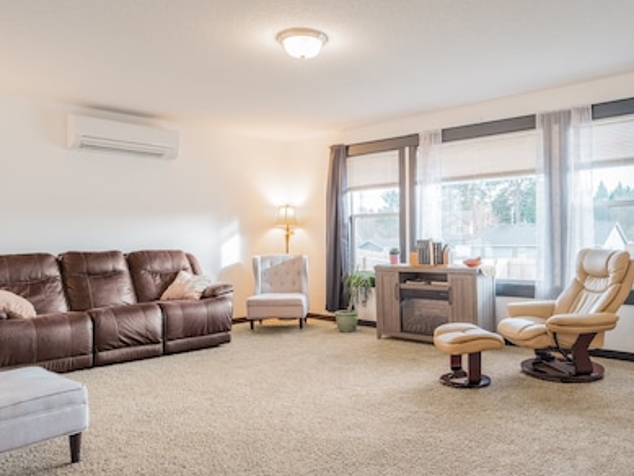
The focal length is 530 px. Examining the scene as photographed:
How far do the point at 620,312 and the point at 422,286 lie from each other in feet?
6.26

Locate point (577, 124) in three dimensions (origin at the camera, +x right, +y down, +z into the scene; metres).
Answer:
(2.42, -1.05, 4.65)

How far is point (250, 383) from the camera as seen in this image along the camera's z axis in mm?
4120

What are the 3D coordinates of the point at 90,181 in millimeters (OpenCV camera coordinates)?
(-2371, -593, 5928)

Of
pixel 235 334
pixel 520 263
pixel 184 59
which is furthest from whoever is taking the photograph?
pixel 235 334

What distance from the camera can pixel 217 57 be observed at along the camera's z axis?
4193 mm

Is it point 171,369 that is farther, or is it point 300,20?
point 171,369

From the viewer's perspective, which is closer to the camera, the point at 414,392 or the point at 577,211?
the point at 414,392

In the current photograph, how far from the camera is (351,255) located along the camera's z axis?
22.5ft

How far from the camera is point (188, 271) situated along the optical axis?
6136 millimetres

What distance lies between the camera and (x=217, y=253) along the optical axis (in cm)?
692

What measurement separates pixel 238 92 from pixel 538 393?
3.74 metres

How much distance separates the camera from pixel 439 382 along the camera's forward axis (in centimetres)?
390

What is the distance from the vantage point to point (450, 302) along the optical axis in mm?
5197

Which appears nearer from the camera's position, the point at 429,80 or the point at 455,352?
the point at 455,352

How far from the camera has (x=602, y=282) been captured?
400 centimetres

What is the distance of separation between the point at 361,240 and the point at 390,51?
323 cm

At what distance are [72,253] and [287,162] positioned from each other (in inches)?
125

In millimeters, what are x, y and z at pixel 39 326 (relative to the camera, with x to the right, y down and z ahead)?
(-2242, 732, 4603)

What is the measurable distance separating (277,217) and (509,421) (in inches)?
192

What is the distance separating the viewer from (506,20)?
10.9ft

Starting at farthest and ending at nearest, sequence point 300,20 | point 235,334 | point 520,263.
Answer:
point 235,334 → point 520,263 → point 300,20

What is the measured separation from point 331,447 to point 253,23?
264cm
